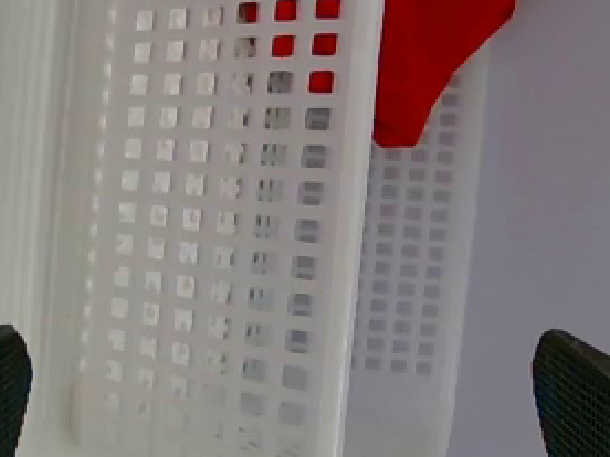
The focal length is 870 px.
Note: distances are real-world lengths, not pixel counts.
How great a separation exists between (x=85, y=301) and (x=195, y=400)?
57mm

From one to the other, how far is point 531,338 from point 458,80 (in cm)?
14.4

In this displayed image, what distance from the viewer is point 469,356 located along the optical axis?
47.7cm

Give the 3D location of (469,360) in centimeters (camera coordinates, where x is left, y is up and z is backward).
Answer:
(-9.0, -7.3, -47.7)

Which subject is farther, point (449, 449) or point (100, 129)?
point (449, 449)

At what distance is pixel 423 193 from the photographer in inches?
18.40

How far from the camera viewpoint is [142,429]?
274 mm

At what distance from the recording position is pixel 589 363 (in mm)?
125

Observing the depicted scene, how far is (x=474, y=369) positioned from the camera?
47.6cm

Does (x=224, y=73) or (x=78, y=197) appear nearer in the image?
(x=224, y=73)

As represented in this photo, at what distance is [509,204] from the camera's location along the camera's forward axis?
470 mm

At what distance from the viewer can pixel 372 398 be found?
1.528ft

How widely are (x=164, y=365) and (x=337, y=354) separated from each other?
6.6 centimetres

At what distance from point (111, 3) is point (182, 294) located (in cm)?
10.1

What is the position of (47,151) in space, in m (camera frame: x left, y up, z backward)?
(0.082, 0.025, -0.274)

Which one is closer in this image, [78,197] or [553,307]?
[78,197]

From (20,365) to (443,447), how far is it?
350mm

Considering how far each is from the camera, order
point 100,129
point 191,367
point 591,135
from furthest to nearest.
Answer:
point 591,135 > point 100,129 > point 191,367

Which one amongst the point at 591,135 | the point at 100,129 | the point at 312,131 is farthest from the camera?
the point at 591,135

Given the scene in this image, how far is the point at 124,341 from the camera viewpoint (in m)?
0.28

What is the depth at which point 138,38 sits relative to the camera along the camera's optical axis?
0.28 metres

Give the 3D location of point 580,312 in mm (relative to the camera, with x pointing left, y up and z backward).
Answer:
(-145, -44, -458)

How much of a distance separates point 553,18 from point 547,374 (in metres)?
0.36
